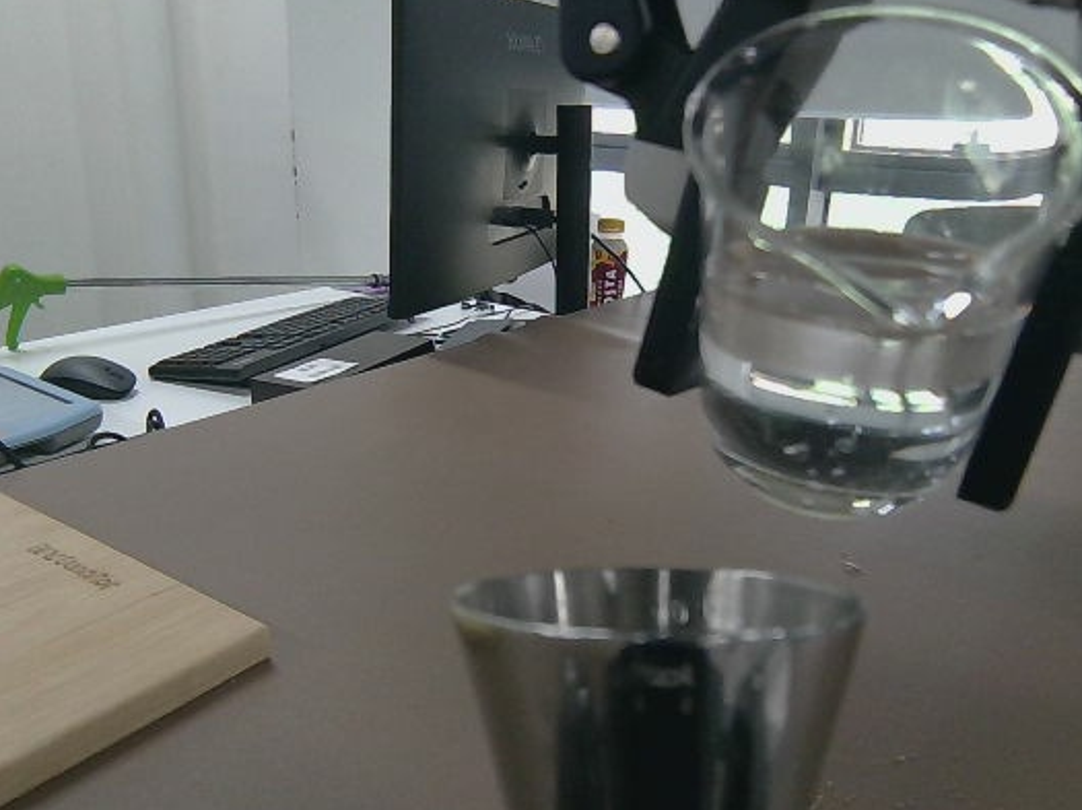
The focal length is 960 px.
**Question:** The length of the cup at (895,159) is what?
**Answer:** It measures roughly 67 mm.

**Question:** Hey, how wide's the cup at (895,159)?
**Answer:** The cup at (895,159): about 48 mm.

**Question:** Range to the cup at (895,159)?
**Answer:** I'd estimate 119 mm.

